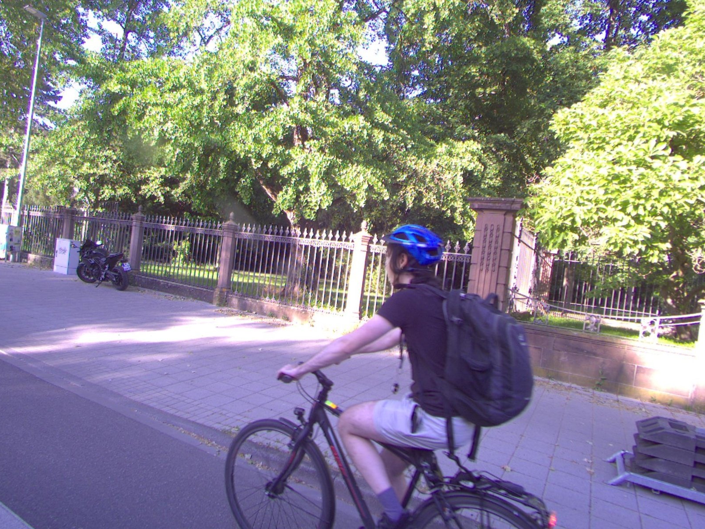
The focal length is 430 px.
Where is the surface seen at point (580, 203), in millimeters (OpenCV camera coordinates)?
(2904, -748, 5666)

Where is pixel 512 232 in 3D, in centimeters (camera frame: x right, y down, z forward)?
(264, -51, 732)

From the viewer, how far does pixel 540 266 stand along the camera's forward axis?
44.8 feet

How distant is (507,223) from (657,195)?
8.09 feet

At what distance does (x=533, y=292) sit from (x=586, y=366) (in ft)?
21.0

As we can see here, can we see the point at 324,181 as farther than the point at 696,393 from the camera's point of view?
Yes

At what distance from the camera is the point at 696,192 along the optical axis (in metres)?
4.97

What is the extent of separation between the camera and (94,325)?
7.30 metres

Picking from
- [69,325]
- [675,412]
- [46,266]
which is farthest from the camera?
[46,266]

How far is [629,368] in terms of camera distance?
21.2 feet

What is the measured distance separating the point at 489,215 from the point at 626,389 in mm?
3212

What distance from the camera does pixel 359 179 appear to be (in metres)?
9.29

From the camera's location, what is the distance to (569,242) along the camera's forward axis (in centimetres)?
571

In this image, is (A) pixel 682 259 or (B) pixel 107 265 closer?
(A) pixel 682 259

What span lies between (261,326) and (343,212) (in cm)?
1605

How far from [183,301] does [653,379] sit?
31.2 feet

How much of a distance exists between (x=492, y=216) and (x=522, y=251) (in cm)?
337

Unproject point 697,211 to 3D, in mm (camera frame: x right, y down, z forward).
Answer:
(4097, -605, 5339)

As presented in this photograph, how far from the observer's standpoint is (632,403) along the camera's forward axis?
6.09 meters

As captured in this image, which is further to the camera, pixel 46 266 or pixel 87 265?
pixel 46 266

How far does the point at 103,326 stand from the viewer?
285 inches

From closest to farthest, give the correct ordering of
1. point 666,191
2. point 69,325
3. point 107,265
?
point 666,191 → point 69,325 → point 107,265

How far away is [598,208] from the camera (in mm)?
5547
